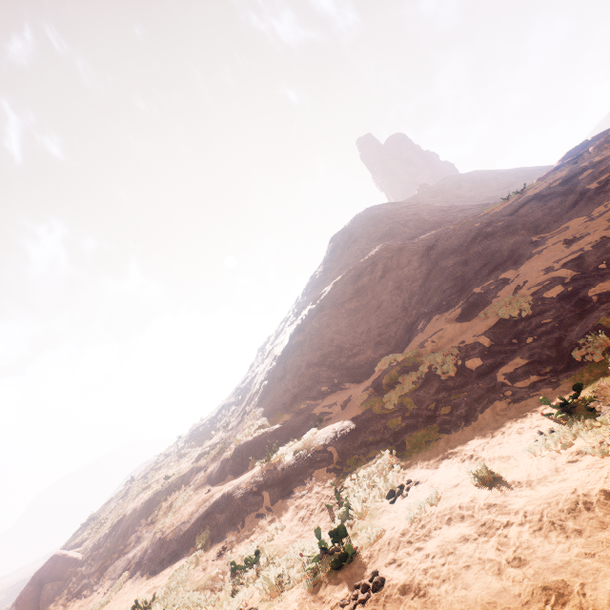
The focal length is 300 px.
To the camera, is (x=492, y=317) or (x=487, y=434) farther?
(x=492, y=317)

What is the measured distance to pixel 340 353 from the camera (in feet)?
60.6

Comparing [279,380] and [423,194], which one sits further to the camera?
[423,194]

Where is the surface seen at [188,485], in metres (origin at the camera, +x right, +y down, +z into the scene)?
(-7.36, 11.39, 19.23)

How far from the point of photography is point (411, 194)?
7938cm

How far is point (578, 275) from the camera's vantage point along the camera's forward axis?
28.7 ft

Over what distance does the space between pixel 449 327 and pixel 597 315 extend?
5181mm

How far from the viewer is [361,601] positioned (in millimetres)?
4312

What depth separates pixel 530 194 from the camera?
15.8 meters

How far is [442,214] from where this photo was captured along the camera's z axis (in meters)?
30.8

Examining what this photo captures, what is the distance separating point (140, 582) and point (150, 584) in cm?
148

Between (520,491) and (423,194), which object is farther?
(423,194)

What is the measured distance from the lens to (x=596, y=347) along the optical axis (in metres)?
6.69

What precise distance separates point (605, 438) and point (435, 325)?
31.2 ft

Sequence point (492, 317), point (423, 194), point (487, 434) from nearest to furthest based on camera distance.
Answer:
point (487, 434)
point (492, 317)
point (423, 194)

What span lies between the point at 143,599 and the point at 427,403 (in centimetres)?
1149

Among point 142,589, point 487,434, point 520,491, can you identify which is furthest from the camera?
point 142,589

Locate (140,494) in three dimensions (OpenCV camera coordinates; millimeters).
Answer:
(-12971, 14926, 24062)

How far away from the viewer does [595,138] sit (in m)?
27.1

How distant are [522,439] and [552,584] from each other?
3493 mm

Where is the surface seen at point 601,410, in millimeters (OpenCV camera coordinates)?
(4852, 1721, 4984)

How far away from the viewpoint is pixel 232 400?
34.8 metres

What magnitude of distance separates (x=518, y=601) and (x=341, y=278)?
20.8 metres
